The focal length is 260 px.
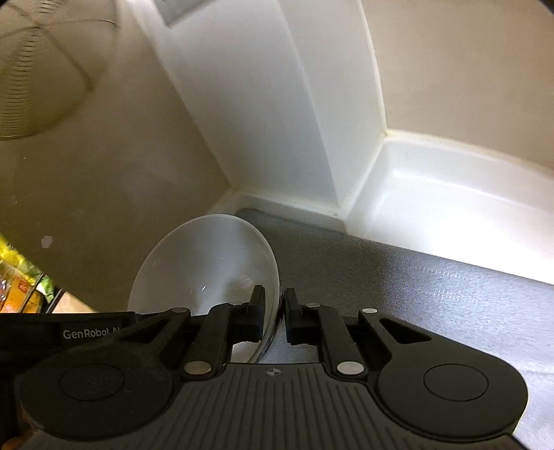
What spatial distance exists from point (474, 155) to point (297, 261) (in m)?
0.241

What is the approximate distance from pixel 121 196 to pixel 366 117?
0.904 feet

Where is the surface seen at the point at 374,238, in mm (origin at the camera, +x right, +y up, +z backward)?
(99, -4, -246)

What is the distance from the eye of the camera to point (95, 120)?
0.589 feet

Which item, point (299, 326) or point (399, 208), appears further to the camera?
point (399, 208)

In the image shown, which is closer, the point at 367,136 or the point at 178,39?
the point at 178,39

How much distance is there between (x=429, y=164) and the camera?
0.275 meters

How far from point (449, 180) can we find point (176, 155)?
0.328 m

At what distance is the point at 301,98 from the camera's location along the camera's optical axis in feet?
0.597

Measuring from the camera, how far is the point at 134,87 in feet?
0.652

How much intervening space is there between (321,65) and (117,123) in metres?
0.194

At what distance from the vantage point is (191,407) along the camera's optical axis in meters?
0.043

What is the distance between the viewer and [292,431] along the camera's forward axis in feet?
0.125

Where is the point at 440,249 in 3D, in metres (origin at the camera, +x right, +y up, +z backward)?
(0.157, -0.014, -0.209)

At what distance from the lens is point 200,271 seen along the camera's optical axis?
17.6 centimetres

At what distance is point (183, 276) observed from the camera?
174 millimetres

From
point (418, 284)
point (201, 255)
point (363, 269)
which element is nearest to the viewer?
point (201, 255)

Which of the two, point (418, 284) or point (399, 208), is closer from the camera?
point (418, 284)

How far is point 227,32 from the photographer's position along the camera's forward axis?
155mm

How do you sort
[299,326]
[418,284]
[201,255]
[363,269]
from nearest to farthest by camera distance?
[299,326]
[201,255]
[418,284]
[363,269]

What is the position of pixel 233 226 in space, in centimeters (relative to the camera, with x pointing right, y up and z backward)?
(-2.5, 0.5, -15.5)

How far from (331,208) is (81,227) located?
25.0 centimetres

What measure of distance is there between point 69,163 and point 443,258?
0.348 metres
